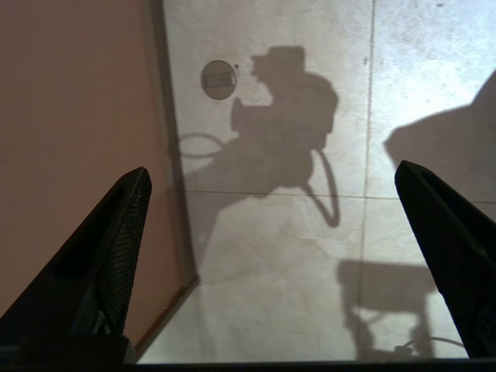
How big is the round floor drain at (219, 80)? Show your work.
Physical size ≈ 5.8 cm
Opposite edges: (219, 60), (219, 99)
Size in the image = 99 − 60 = 39 px
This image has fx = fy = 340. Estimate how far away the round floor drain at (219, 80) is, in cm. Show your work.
Depth = focal length × physical size / size in the image = 340 × 5.8 / 39 = 50.6 cm
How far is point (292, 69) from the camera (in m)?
0.482
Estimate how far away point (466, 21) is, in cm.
40.3
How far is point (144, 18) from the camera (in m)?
0.473
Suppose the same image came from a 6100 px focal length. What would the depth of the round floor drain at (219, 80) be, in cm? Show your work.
Depth = focal length × physical size / size in the image = 6100 × 5.8 / 39 = 907.2 cm
